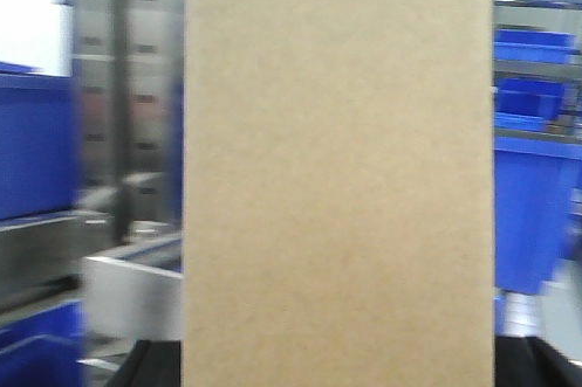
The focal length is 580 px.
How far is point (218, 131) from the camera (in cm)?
8.9
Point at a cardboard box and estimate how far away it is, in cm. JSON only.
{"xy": [341, 215], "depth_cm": 8.9}
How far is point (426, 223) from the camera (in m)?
0.089
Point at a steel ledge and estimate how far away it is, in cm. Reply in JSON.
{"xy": [26, 261], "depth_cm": 61.0}
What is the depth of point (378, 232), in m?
0.089
